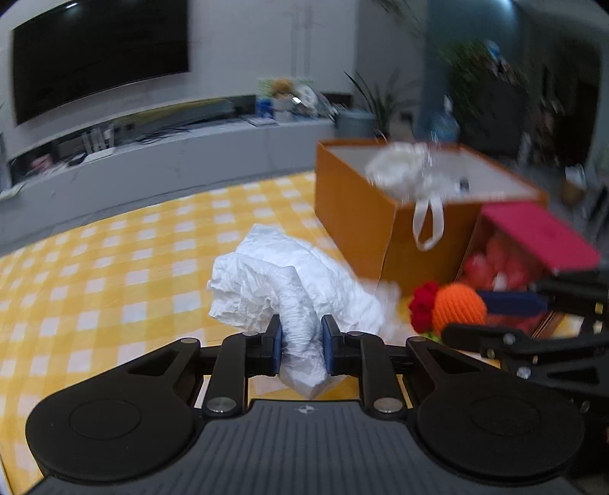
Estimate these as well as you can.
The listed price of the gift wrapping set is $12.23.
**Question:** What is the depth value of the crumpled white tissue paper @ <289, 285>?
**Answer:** around 0.146 metres

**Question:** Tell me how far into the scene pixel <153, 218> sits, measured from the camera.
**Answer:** around 0.431 metres

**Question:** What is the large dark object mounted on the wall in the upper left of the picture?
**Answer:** A flat-screen television

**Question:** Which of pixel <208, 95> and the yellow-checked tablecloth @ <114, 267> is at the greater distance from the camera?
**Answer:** pixel <208, 95>

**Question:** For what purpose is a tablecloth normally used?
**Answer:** Covering and protecting a table

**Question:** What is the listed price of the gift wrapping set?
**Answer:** $12.23

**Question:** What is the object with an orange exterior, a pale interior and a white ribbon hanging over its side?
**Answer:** It is an open box.

